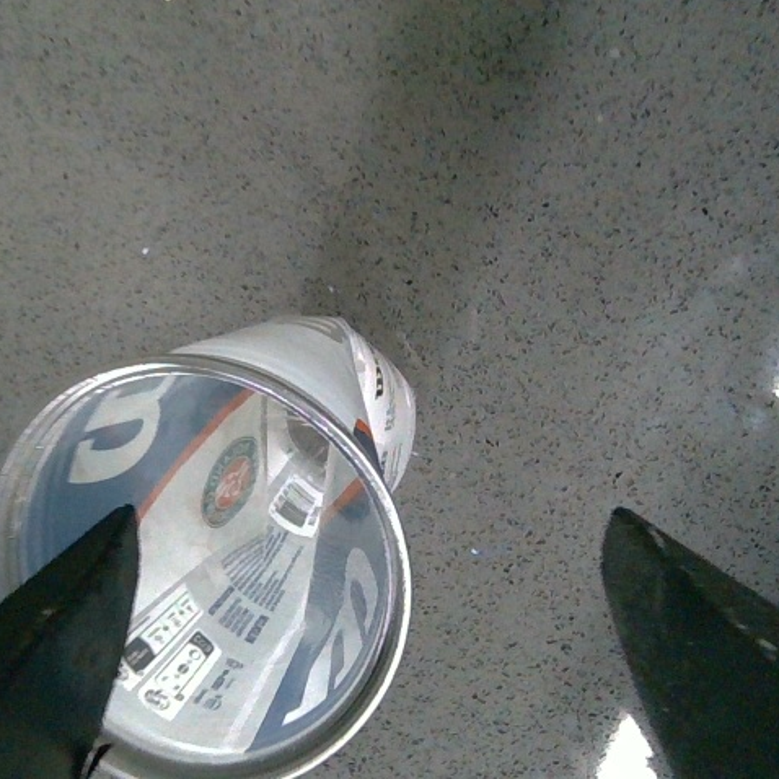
> Work out how far the gripper fingertips are from the can @ (x=214, y=682). (in inches) Round it. Answer in a sentence.
The distance from the fingertips to the can @ (x=214, y=682) is 3 inches.
